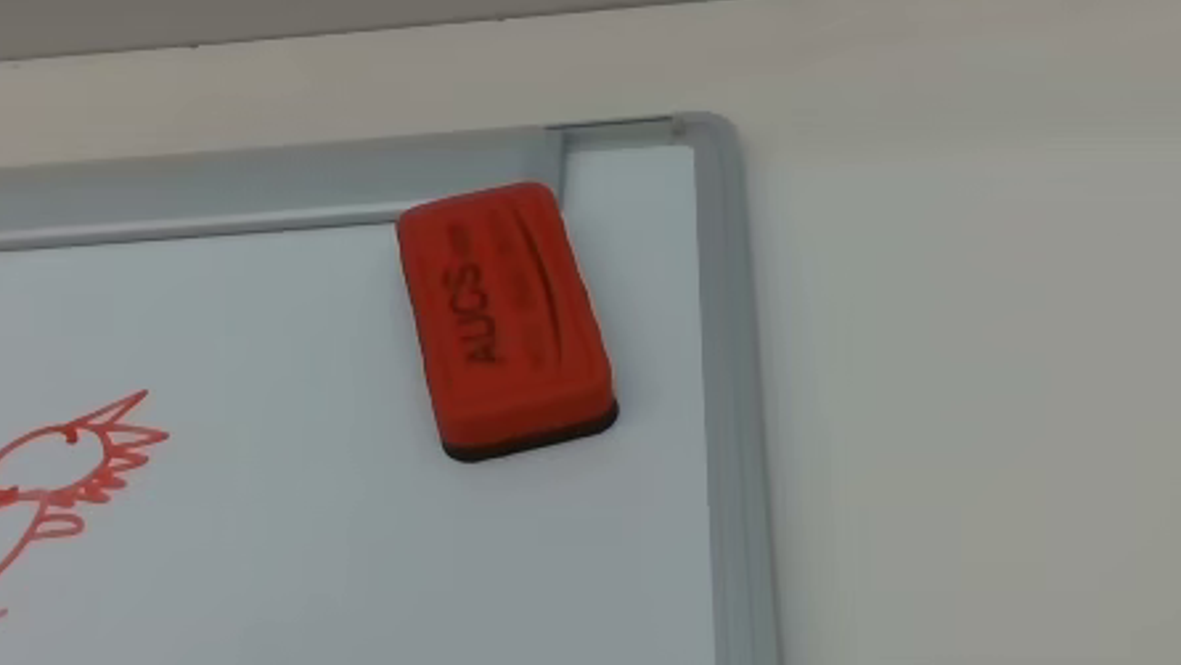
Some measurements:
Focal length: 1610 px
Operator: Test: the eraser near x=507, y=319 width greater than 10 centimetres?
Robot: No
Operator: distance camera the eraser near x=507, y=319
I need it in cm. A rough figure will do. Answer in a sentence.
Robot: Seen from the camera, the eraser near x=507, y=319 lies at a depth of 52 centimetres.
